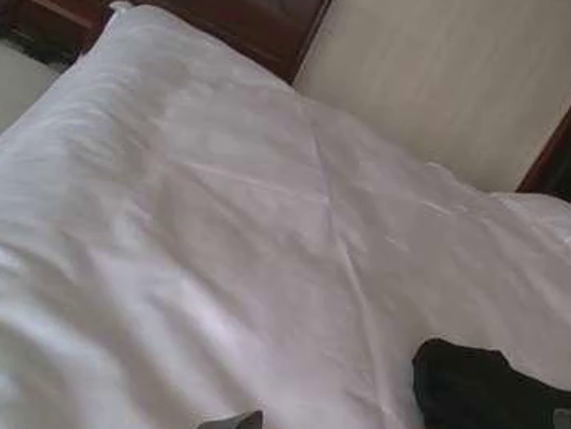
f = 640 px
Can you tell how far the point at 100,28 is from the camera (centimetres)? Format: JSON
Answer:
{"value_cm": 136.5}
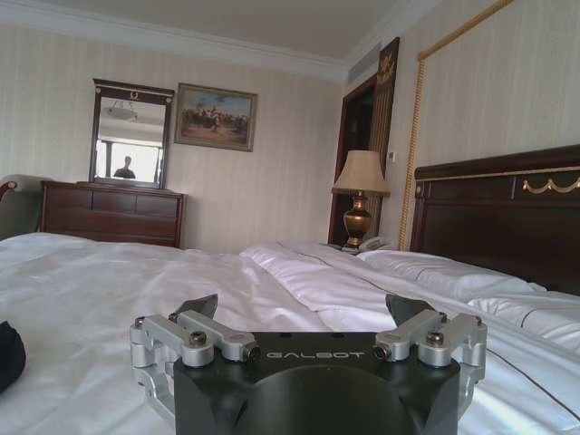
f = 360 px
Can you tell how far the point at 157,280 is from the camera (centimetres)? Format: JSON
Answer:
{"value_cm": 100.6}
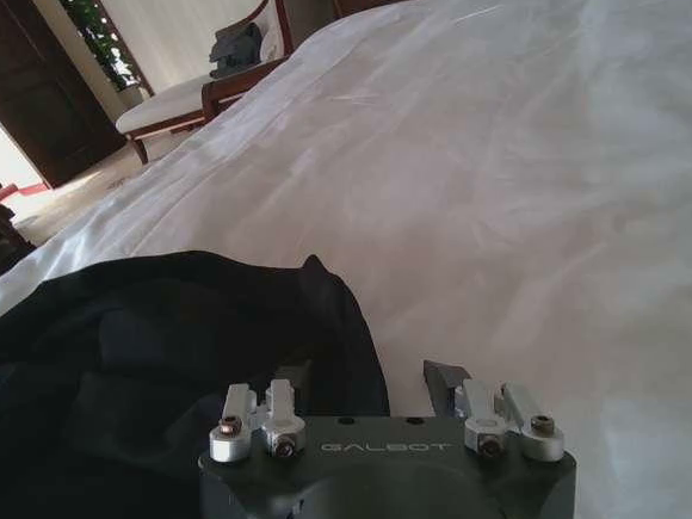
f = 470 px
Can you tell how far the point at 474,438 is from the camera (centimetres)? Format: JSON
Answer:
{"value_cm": 11.6}
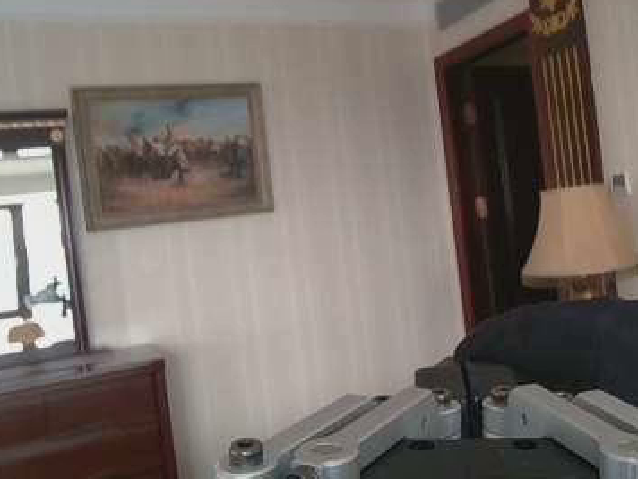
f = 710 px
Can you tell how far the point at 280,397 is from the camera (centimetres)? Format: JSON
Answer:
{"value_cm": 336.9}
